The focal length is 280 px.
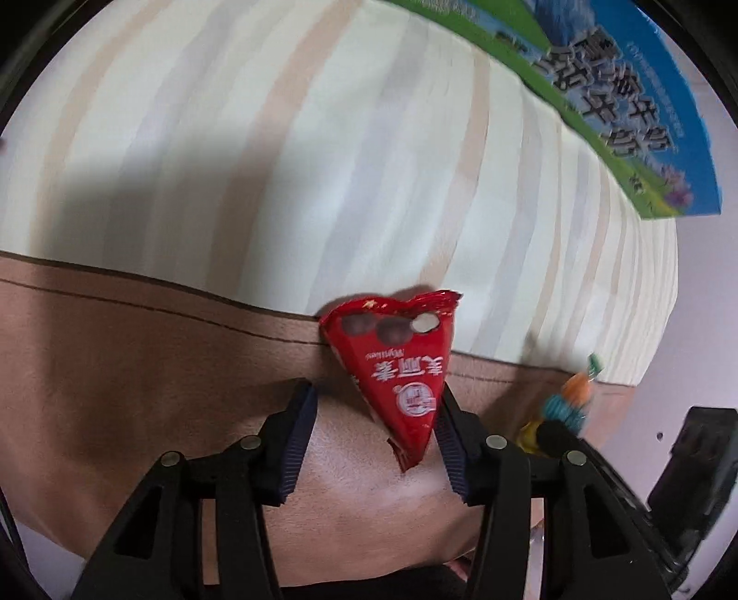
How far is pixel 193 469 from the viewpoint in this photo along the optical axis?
6.1 centimetres

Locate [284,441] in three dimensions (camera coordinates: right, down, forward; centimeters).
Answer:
(-2.7, 4.1, 7.6)

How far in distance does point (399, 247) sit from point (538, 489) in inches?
3.95

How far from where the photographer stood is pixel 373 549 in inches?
5.66

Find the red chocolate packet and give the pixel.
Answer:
[398, 364]

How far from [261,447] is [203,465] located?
0.80 inches

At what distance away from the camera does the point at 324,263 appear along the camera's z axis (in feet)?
0.343

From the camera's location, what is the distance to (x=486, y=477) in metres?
0.064

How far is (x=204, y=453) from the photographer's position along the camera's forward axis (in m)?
0.103

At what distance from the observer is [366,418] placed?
12.6 centimetres

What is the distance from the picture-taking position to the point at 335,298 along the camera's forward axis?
10.9 cm

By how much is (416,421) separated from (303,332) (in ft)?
0.181

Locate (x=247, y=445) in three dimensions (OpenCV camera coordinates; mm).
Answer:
(-38, 43, 72)

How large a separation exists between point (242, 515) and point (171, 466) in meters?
0.030

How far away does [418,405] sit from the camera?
0.301 feet
